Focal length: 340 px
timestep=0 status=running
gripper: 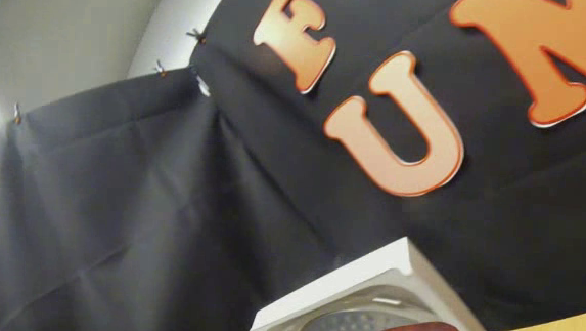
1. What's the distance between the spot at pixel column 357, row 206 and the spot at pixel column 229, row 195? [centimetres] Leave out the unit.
37.0
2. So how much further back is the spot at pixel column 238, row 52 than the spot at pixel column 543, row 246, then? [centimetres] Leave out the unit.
50.3
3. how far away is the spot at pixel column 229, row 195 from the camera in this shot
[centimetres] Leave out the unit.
94.6
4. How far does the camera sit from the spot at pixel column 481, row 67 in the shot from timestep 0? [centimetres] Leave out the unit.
49.8
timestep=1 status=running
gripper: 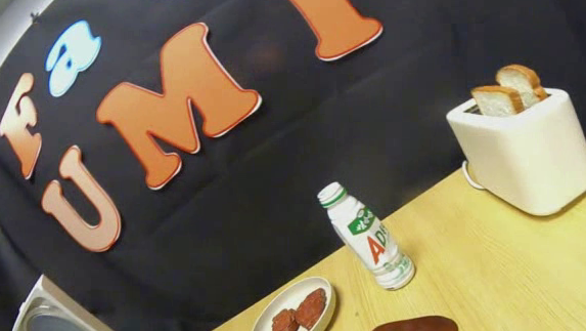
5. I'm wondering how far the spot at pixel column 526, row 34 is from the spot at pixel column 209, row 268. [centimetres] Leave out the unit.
109.3
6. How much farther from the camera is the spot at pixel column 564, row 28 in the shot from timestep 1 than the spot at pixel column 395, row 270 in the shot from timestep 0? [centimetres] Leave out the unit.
36.0
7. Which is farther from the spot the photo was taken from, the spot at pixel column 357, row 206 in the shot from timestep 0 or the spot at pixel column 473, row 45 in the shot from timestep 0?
spot at pixel column 357, row 206 in the shot from timestep 0
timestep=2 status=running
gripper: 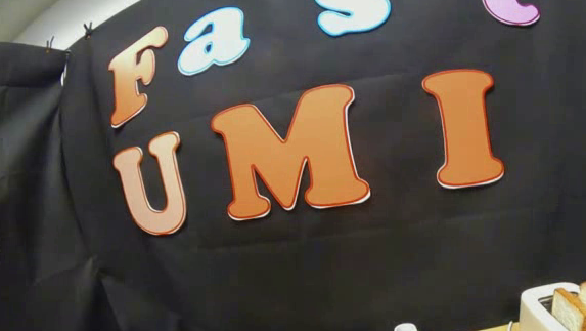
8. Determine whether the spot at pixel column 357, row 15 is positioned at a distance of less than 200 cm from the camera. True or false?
True.
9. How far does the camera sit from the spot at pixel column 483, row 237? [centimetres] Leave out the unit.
64.3
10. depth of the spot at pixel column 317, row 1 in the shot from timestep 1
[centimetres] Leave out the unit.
66.5
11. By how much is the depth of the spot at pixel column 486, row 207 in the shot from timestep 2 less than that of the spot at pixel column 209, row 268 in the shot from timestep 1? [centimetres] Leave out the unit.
22.0
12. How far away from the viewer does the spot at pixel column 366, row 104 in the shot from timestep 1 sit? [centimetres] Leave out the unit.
71.6
